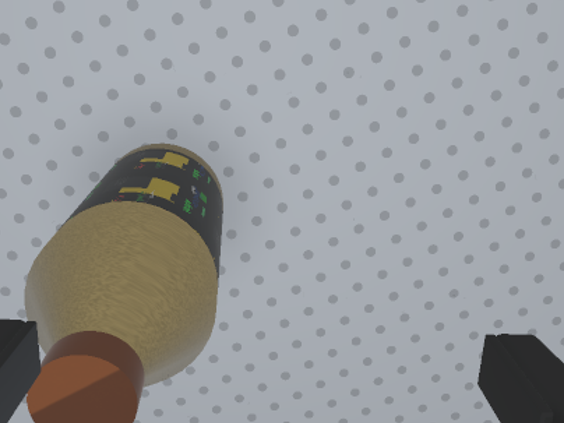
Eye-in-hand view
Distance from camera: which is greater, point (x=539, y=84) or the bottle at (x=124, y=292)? Of the two, point (x=539, y=84) and the bottle at (x=124, y=292), the farther is point (x=539, y=84).
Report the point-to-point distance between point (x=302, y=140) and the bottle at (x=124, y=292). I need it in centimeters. distance from point (x=302, y=140) to the bottle at (x=124, y=292) is roughly 17.6 cm
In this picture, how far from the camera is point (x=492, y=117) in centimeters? The camera sees point (x=492, y=117) at a depth of 34.0 cm.
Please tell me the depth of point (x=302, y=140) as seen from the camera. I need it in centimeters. Relative to the camera, point (x=302, y=140) sits at a depth of 33.6 cm.
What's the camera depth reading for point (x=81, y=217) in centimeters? From the lens, point (x=81, y=217) is about 21.2 cm away.
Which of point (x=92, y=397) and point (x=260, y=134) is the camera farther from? Seen from the camera, of point (x=92, y=397) and point (x=260, y=134) the further one is point (x=260, y=134).
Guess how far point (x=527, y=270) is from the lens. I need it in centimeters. Relative to the camera, point (x=527, y=270) sits at a depth of 37.1 cm.
